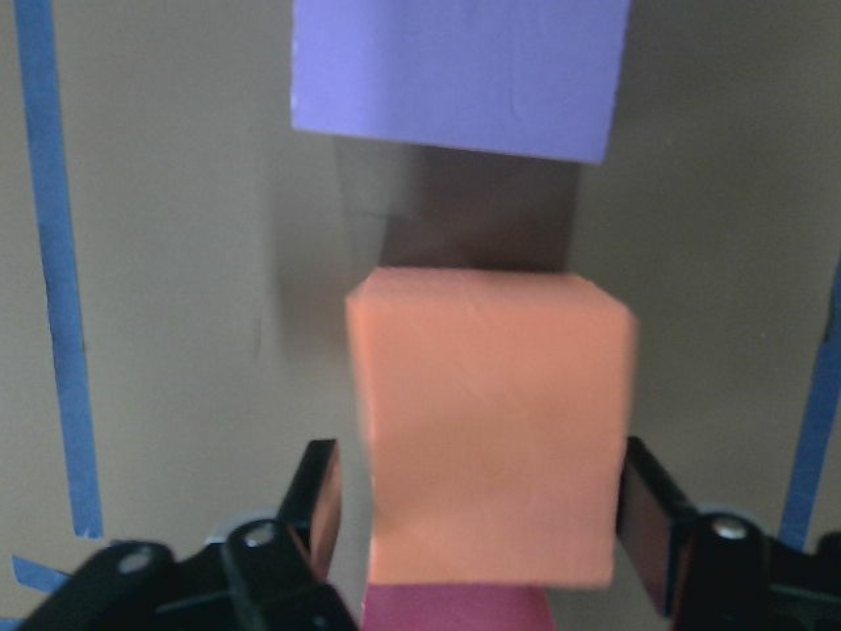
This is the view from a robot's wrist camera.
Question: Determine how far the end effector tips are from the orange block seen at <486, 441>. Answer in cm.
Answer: 2.8 cm

